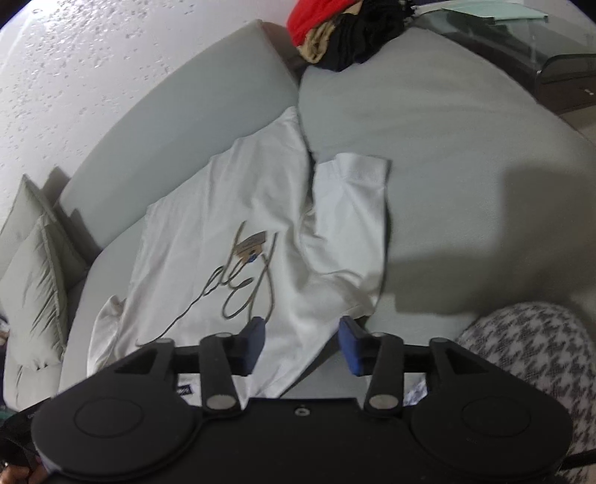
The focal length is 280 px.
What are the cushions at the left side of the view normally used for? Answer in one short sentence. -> They are normally used to support someone's back or head while resting.
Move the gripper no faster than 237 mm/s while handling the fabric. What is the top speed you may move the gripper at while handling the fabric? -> 237 mm/s
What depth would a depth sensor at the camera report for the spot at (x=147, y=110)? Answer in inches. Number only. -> 21.5
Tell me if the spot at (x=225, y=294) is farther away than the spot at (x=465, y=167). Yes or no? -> Yes.
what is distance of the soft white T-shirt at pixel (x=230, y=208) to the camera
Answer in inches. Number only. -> 17.4
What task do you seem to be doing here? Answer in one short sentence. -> I seem to be handling or folding a white shirt laid out on a sofa.
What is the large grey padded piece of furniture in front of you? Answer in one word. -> Sofa
